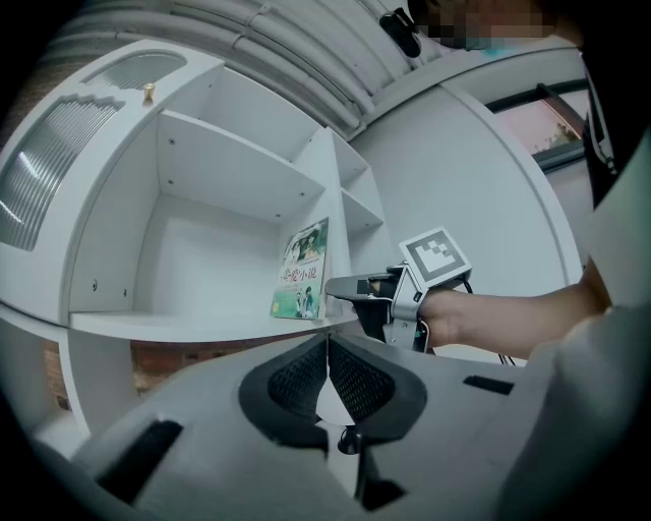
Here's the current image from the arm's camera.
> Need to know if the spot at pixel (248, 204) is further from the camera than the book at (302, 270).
yes
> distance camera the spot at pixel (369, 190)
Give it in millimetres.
about 634 millimetres
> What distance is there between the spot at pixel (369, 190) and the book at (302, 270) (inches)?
about 20.3 inches
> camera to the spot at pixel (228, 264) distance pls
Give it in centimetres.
about 38.0 centimetres
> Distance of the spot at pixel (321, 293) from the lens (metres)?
about 0.262 metres
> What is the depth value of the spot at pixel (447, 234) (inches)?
about 6.2 inches
